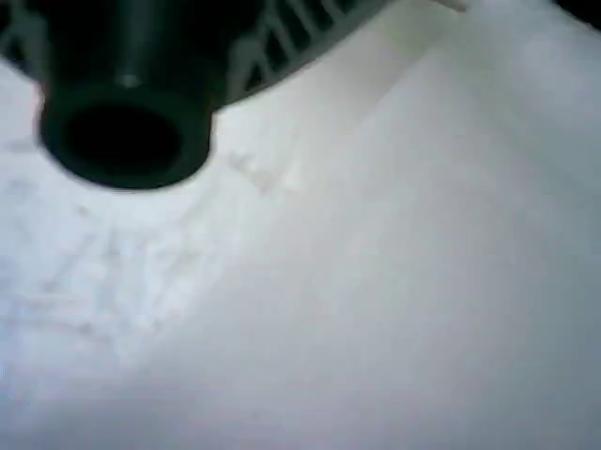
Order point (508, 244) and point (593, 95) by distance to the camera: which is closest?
The closer one is point (593, 95).

